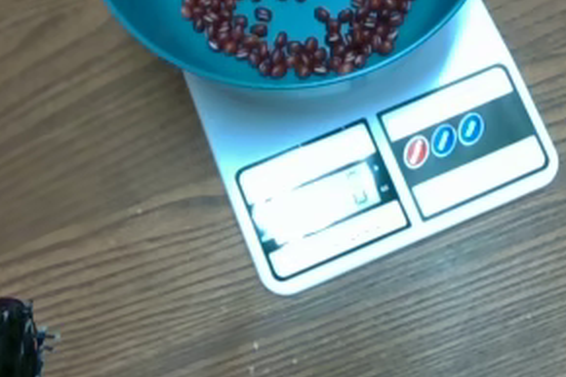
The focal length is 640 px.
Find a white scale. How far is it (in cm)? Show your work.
Location: (365, 163)
Edge pixels: (227, 188), (521, 82)
Size in pixels = √((521 − 227)² + (188 − 82)²) = 313 px
Actual size ≈ 15.0 cm
Distance = focal length × actual size / size in pixels = 640 × 15.0 / 313 = 30.7 cm
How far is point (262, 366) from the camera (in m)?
0.295
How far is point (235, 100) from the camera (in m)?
0.309
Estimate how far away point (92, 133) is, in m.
0.330
